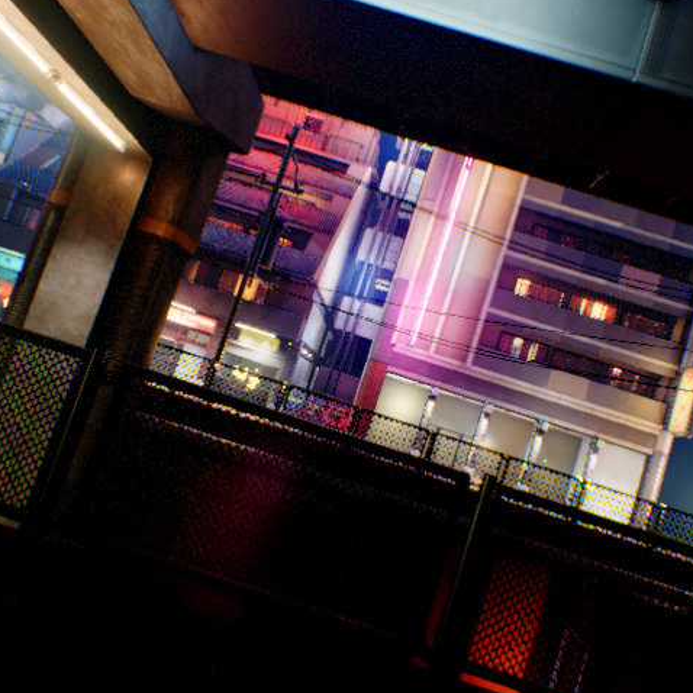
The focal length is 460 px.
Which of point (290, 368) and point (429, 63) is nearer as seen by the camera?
point (429, 63)

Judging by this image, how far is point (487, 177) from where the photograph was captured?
2430 centimetres

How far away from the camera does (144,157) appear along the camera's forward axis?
36.8ft

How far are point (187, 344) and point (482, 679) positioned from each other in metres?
22.6

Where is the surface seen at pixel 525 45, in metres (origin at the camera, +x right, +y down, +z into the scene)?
(2.49, -4.15, 6.47)

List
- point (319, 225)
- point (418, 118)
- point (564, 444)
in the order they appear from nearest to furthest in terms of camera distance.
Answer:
point (418, 118), point (319, 225), point (564, 444)

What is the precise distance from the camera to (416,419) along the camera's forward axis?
1213 inches

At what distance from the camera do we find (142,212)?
1139cm

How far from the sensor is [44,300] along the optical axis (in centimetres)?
1096

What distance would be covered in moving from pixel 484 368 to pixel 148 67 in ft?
63.1

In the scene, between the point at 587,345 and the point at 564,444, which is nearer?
the point at 587,345

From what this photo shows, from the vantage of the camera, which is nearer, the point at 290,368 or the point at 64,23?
the point at 64,23

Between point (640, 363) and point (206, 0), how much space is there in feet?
78.6

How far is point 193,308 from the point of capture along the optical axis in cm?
2369

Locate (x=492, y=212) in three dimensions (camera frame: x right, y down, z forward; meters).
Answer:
(7.72, -7.05, 24.43)

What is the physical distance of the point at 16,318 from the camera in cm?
1138

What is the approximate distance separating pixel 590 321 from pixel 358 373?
17.2 m

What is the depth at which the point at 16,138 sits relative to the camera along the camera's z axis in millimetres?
28005

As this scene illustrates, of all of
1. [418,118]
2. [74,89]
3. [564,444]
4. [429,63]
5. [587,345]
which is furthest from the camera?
[564,444]

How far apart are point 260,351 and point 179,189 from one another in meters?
13.3

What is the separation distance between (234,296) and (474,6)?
18.7 meters

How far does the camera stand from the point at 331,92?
1128cm

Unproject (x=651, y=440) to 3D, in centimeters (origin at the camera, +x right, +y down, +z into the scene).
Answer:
(1552, 475, 2285)
